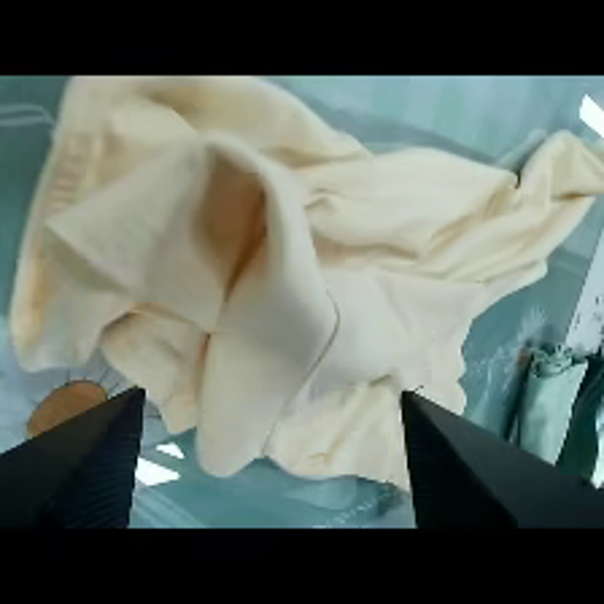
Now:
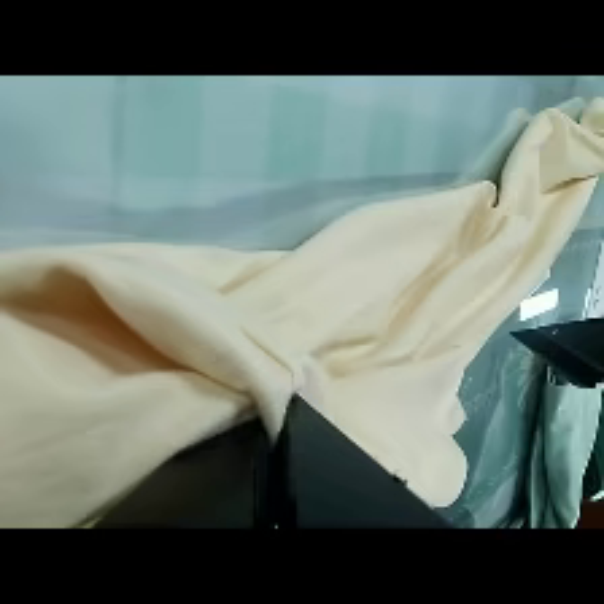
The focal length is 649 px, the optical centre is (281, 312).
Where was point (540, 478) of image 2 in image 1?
hidden
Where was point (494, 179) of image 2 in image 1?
[516, 172]
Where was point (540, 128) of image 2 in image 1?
[556, 144]
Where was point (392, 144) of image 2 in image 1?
[452, 115]
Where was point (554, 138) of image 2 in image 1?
[566, 153]
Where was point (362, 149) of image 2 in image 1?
[433, 110]
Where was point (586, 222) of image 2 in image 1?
[577, 247]
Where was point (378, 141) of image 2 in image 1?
[444, 109]
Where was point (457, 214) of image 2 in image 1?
[490, 184]
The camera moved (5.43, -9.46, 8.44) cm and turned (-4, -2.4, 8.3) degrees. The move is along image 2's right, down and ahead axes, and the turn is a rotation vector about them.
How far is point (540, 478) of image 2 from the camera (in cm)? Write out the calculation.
Match in image 1: hidden, so can't triangulate
Estimated depth ~ 72.3 cm
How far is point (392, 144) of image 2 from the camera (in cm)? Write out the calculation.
Match in image 1: (452, 115)
Lens distortion: small
With the camera's turn undone = (452, 115) rotated by (4, 2.4, -8.3) degrees = (451, 36)
Disparity in y = 36 - 144 = -108 px
Pixels from centre = 36 - 312 = -276 px
Depth = (focal length * move down - pixels from centre * move ahead) / disparity = (649 * (-9.46) - (-276) * 8.44) / (-108) = (-6139.54 - (-2329.44)) / (-108) = -3810.1 / (-108) = 35.3 cm
